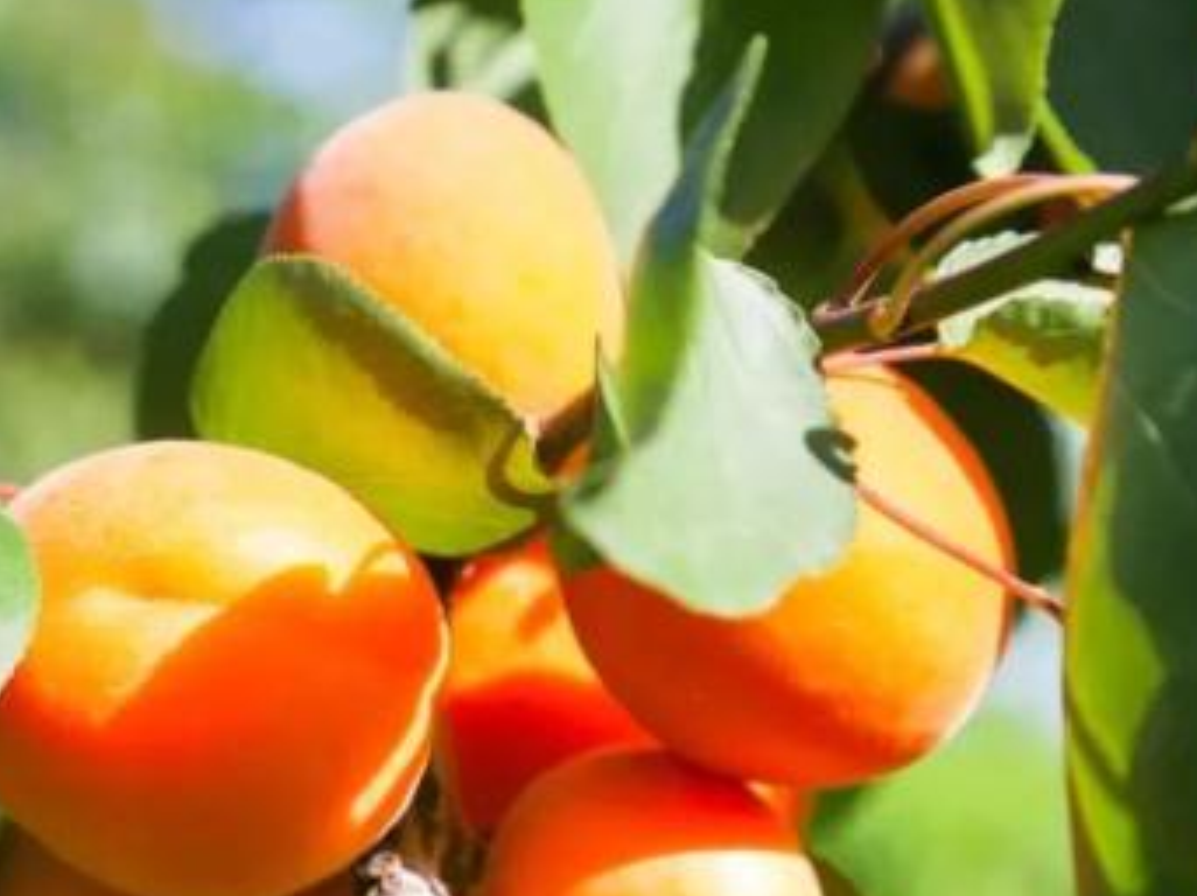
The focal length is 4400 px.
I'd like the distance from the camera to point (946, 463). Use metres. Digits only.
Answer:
0.463
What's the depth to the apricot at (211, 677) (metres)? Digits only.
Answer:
0.448
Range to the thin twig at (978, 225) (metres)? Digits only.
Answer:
0.454
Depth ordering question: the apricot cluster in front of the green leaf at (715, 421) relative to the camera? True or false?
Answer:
False.
